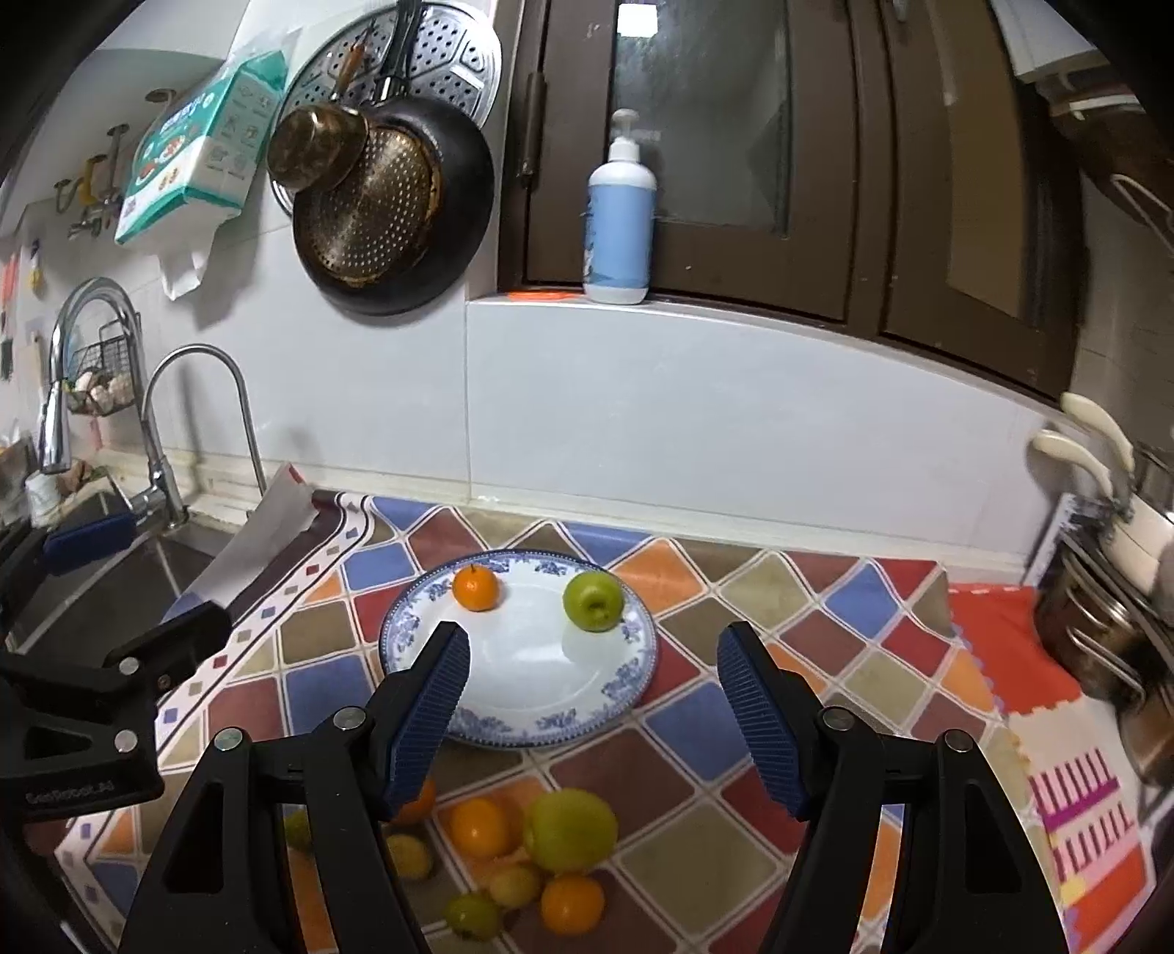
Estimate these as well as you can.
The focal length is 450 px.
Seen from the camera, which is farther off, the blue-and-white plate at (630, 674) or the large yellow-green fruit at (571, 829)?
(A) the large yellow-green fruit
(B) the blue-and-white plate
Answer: (B)
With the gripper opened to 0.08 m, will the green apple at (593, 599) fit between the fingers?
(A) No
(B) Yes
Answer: (B)
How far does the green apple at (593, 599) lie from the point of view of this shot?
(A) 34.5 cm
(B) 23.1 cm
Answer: (A)
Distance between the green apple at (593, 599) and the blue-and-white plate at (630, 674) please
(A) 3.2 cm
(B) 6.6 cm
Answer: (B)
